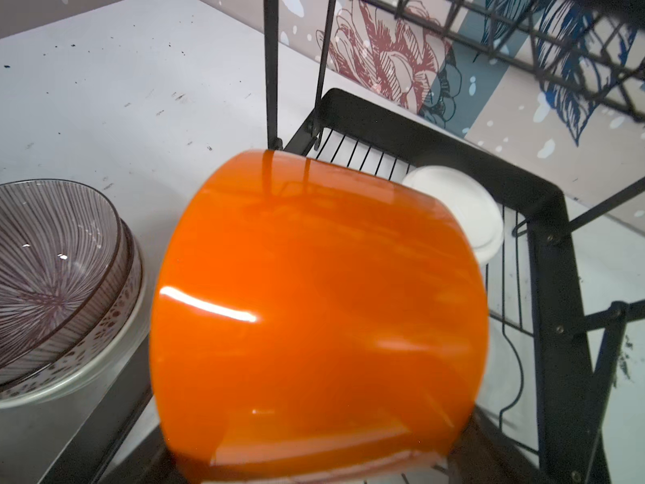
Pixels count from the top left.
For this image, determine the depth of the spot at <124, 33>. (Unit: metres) The camera is 0.409 metres from the spot at <124, 33>.
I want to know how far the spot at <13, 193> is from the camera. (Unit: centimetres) I'd estimate 17.1 centimetres.
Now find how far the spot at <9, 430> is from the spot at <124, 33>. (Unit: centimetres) Estimated: 47.8 centimetres.
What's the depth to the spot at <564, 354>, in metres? Roughly 0.220 metres.
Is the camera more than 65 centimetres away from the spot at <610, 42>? No.
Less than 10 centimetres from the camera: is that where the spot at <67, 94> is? No.
